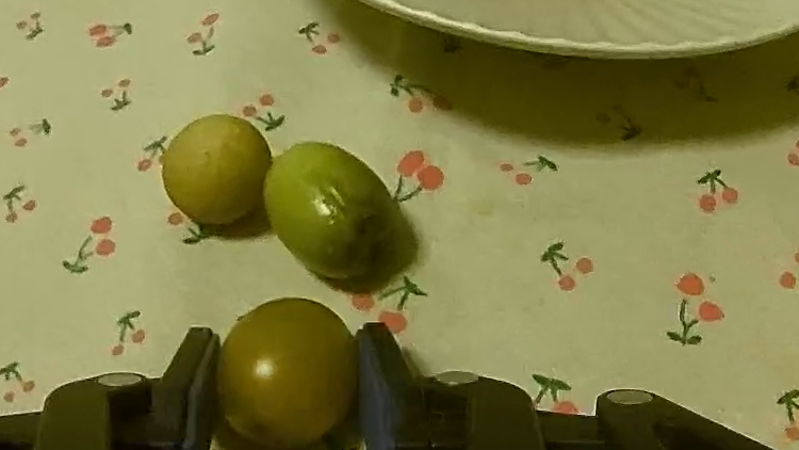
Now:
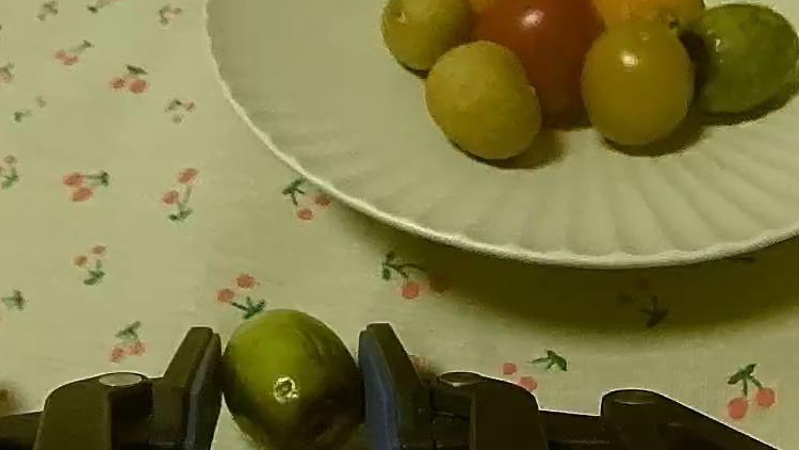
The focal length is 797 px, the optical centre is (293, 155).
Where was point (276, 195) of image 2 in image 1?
[293, 33]
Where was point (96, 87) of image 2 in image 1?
out of view
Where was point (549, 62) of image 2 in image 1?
out of view
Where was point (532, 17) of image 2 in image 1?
out of view
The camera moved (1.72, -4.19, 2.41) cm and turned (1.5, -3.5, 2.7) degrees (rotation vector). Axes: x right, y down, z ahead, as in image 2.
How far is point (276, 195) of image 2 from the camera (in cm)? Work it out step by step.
In image 1: (293, 33)
Lens distortion: small
With the camera's turn undone = (293, 33) rotated by (-1.5, 3.5, -2.7) degrees = (336, 53)
Disparity in y = 53 - 195 = -142 px
Pixels from centre = 53 - 155 = -102 px
Depth = (focal length * move down - pixels from centre * move ahead) / disparity = (797 * (-4.19) - (-102) * 2.41) / (-142) = (-3339.43 - (-245.82)) / (-142) = -3093.61 / (-142) = 21.8 cm
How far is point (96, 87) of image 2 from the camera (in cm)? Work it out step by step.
In image 1: out of view, so can't triangulate
Depth by eye ≈ 27.9 cm
